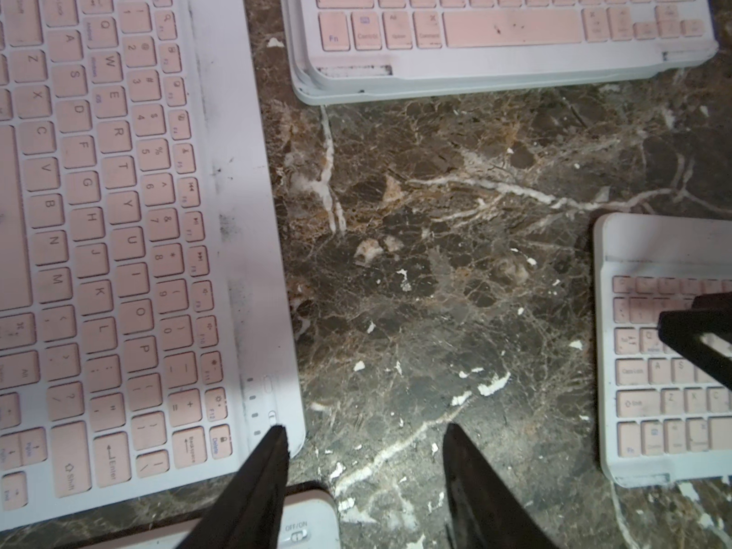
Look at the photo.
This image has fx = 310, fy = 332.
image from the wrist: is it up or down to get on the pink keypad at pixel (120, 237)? up
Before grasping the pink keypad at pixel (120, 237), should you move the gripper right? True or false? false
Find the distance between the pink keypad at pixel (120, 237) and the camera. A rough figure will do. 15 cm
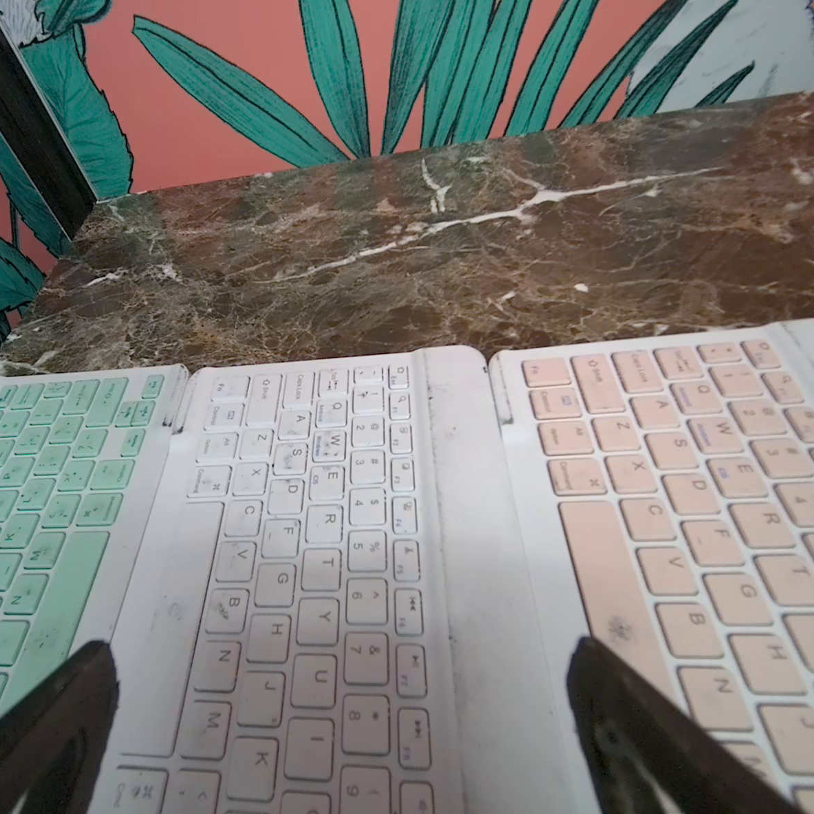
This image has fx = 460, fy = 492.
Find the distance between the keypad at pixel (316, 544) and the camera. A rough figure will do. 18 cm
